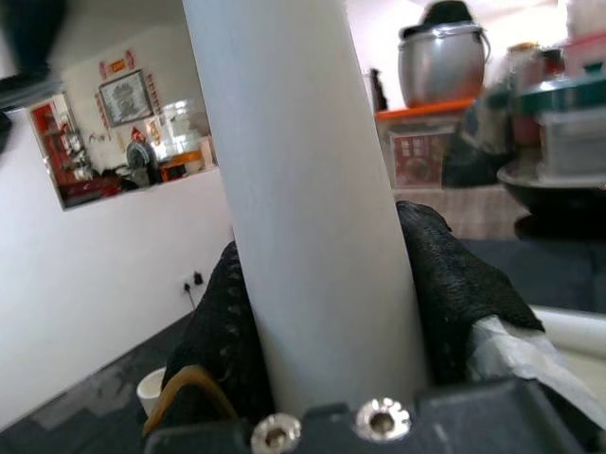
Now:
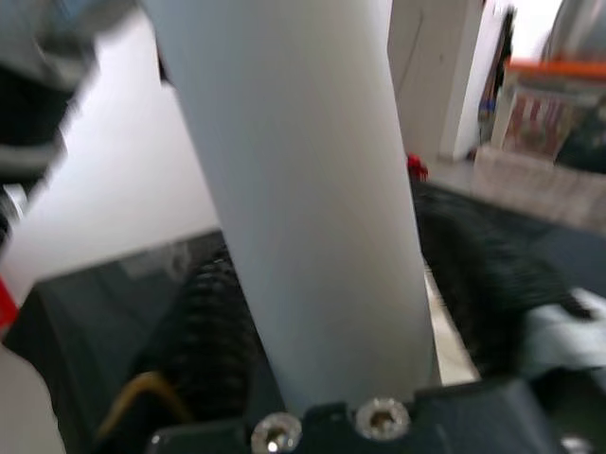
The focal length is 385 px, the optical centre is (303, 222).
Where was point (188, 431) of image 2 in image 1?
on the gripper
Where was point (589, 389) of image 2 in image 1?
on the gripper
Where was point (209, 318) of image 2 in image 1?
moved
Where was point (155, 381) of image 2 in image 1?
on the gripper
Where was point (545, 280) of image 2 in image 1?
on the gripper
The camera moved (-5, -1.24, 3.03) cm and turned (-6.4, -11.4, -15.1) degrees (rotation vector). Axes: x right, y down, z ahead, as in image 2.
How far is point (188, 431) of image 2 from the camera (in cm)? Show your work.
In image 1: it moves with the camera, so can't triangulate
Estimated depth ≈ 6.3 cm
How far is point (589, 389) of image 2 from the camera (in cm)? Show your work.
In image 1: it moves with the camera, so can't triangulate
Estimated depth ≈ 6.3 cm
